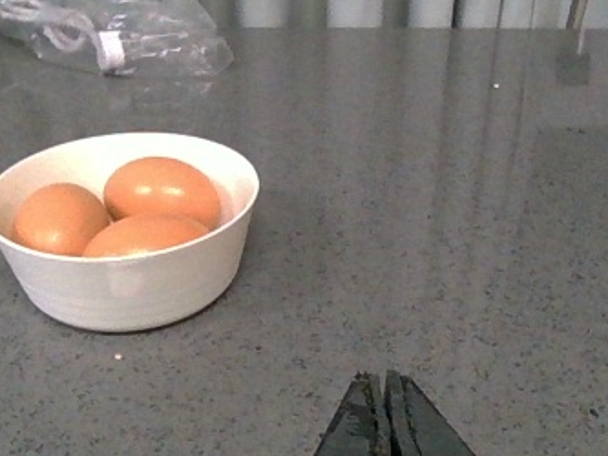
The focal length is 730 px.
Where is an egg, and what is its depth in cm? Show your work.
Pixel: (148, 183)
Opposite edges: (104, 185), (217, 196)
Size in pixels = √((217 − 104)² + (196 − 185)²) = 114 px
True size ≈ 5.5 cm
Depth = focal length × true size / size in pixels = 730 × 5.5 / 114 = 35.2 cm
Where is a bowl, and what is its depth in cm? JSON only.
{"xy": [152, 289], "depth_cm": 29.1}
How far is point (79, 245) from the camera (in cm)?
31.0
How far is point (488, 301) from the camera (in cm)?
33.7
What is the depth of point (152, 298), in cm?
29.5
